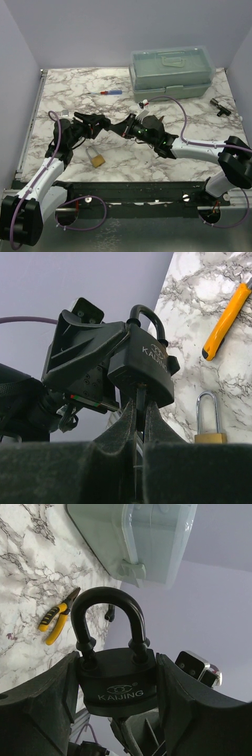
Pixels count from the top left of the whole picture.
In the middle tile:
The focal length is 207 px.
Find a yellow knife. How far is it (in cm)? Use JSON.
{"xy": [228, 315], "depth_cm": 32.0}
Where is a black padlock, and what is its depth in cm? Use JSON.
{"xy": [141, 365], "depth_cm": 14.5}
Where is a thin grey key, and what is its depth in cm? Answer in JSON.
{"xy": [140, 399], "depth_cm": 14.0}
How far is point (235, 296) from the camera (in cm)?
31.4
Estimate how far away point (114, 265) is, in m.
0.541
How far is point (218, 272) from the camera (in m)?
0.384
